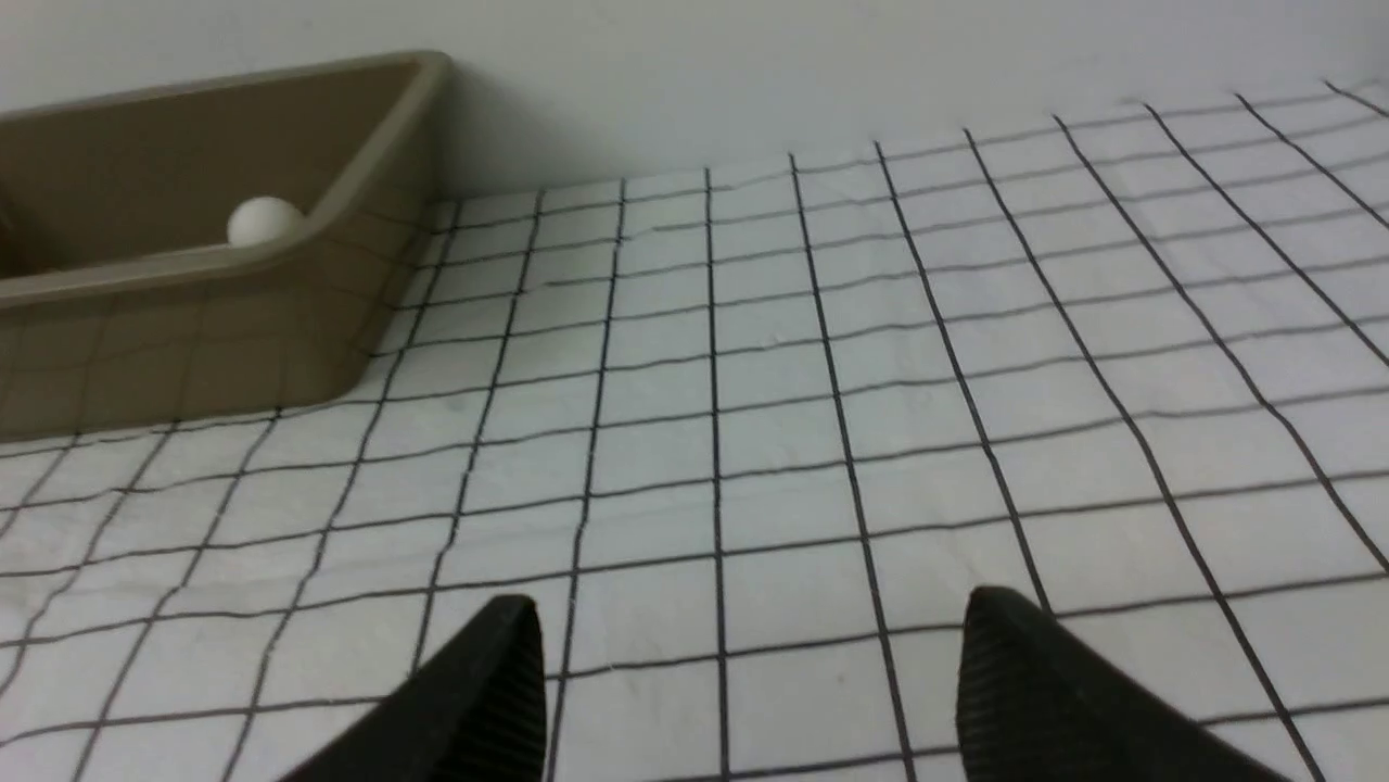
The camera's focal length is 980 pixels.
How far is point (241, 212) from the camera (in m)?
0.522
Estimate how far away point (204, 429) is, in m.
0.427
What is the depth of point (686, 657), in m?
0.292
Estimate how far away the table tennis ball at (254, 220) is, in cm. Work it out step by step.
Actual span ≈ 3.7 cm
Endpoints: (227, 228), (297, 210)
Span in the image = √((297 − 227)² + (228 − 210)²) = 72 px
Distance = focal length × actual span ÷ span in the image = 980 × 3.7 ÷ 72 = 50.4 cm
